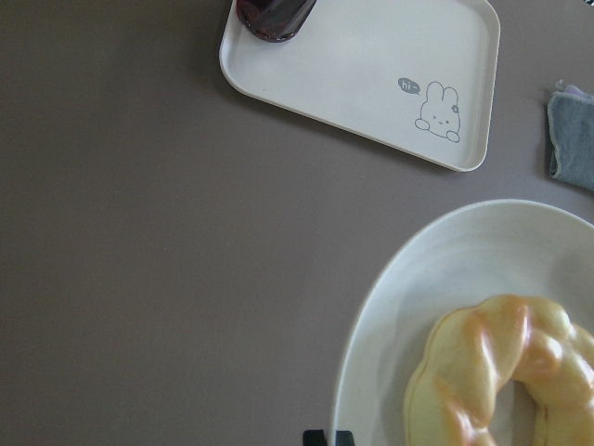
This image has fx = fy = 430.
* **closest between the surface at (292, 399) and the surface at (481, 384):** the surface at (481, 384)
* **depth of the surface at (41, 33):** 0.352 meters
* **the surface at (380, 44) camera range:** 0.466 meters
